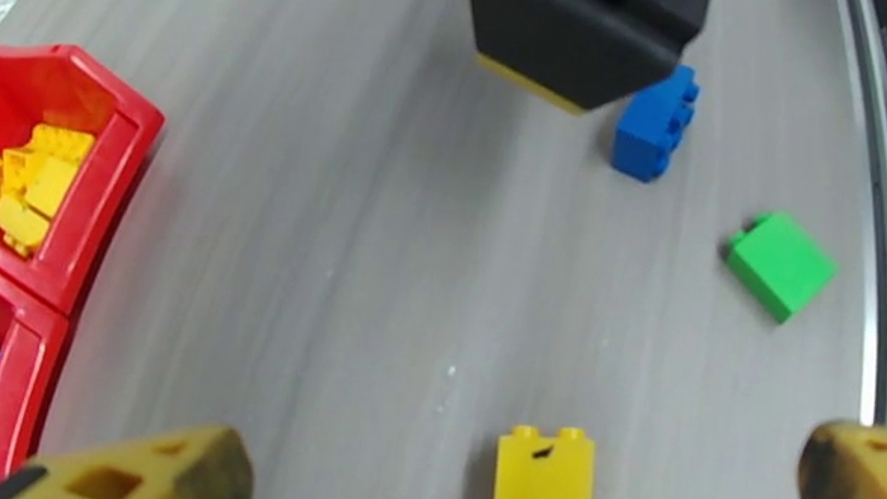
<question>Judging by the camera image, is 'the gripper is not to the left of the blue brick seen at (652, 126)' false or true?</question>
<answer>false</answer>
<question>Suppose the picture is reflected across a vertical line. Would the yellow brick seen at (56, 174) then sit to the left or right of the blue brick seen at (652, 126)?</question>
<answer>right</answer>
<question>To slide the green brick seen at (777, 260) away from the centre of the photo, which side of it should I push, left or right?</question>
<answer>left</answer>
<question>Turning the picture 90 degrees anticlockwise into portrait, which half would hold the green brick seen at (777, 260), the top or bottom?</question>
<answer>top</answer>
